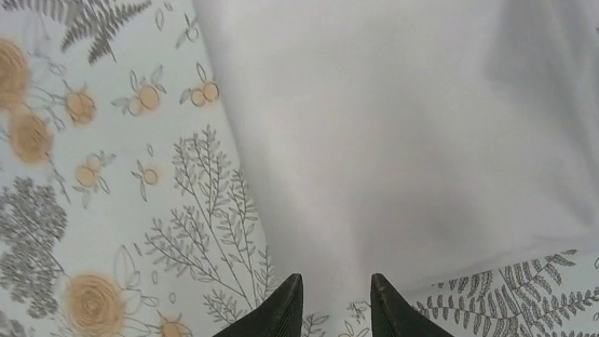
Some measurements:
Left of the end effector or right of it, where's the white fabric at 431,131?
From what I can see, right.
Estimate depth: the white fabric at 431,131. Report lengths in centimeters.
Looks like 20.4 cm.
